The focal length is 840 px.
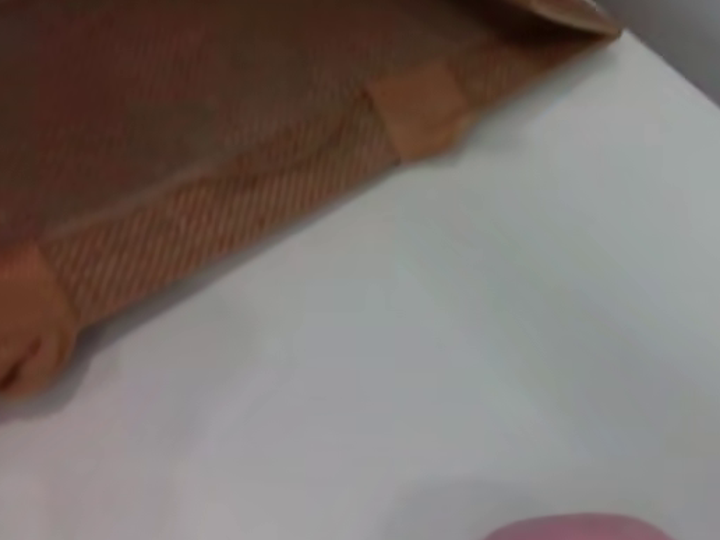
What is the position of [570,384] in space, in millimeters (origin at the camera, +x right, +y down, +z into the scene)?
(66, 36, 262)

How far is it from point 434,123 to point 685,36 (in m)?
0.160

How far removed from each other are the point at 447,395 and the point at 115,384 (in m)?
0.097

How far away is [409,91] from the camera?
318mm

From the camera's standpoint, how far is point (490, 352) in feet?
0.871

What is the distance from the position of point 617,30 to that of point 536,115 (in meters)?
0.054

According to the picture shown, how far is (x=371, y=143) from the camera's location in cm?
30.4

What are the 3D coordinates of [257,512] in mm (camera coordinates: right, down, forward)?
(-27, 65, 230)

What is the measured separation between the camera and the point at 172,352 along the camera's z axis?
0.256 metres

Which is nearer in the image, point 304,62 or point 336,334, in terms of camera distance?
point 336,334

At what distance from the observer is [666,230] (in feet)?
0.994

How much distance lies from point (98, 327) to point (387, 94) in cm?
13.3

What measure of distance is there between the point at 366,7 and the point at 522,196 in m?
0.107

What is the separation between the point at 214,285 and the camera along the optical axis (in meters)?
0.271

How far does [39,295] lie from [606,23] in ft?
0.783

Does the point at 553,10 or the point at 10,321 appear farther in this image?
the point at 553,10

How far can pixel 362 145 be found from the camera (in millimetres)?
302

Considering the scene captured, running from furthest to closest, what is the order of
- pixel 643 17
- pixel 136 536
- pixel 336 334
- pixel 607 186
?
pixel 643 17
pixel 607 186
pixel 336 334
pixel 136 536

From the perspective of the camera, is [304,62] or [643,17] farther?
[643,17]

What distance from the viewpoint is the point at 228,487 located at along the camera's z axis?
0.234 m

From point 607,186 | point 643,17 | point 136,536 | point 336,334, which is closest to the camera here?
point 136,536

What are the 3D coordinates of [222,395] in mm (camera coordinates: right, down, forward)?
(-40, 37, 250)

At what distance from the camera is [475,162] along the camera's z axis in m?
0.312
